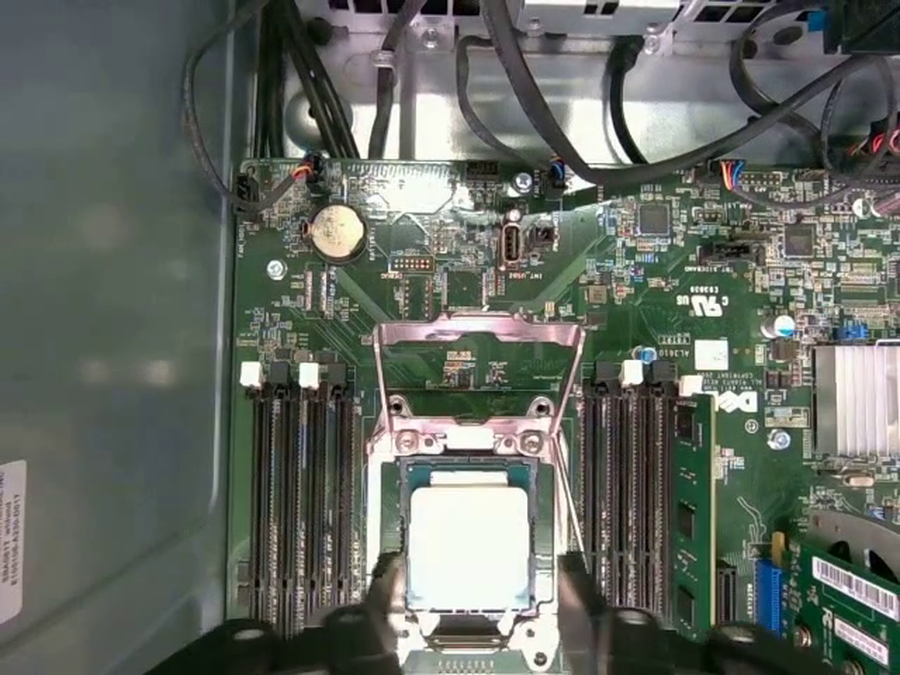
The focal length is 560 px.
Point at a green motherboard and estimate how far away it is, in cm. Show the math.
Pixel: (633, 333)
Opposite edges: (232, 414), (817, 420)
Apparent size = sqrt((817 - 232)**2 + (420 - 414)**2) = 585 px
True size ~ 22.7 cm
Depth = focal length * true size / apparent size = 560 * 22.7 / 585 = 21.7 cm
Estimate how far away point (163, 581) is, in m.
0.166
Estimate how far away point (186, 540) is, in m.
0.181
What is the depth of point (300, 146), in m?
0.234
